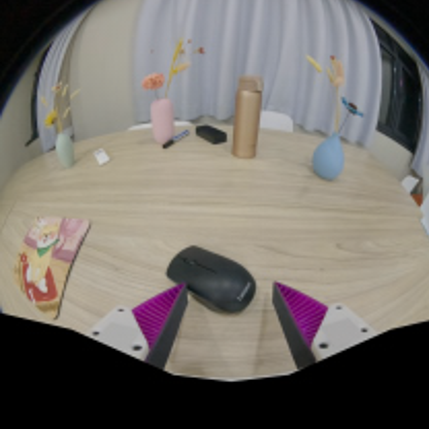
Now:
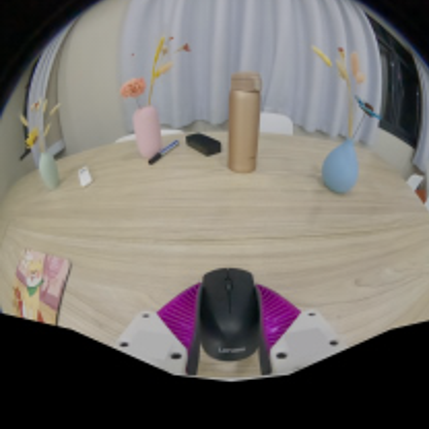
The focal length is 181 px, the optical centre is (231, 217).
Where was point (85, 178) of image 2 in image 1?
[102, 158]
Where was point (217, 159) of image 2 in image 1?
[223, 147]
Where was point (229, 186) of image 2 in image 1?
[233, 168]
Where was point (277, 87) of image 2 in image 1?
[280, 88]
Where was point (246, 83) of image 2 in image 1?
[250, 84]
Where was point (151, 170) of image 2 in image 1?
[165, 152]
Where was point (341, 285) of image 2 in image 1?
[323, 245]
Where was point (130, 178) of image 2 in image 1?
[147, 158]
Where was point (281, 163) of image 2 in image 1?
[278, 154]
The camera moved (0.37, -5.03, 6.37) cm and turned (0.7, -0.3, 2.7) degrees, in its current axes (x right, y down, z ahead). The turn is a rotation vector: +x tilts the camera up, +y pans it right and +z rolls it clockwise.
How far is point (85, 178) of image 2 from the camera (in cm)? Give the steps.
Same point in image 1: (102, 158)
Lens distortion: too large to triangulate
Estimated depth ~ 36.7 cm
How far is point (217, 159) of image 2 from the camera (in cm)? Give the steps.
Same point in image 1: (223, 147)
Lens distortion: small
With the camera's turn undone = (223, 147) rotated by (-0.7, 0.3, -2.7) degrees = (221, 150)
Parallax in y = 150 - 159 = -9 px, too small to triangulate
Estimated depth ~ 43.4 cm
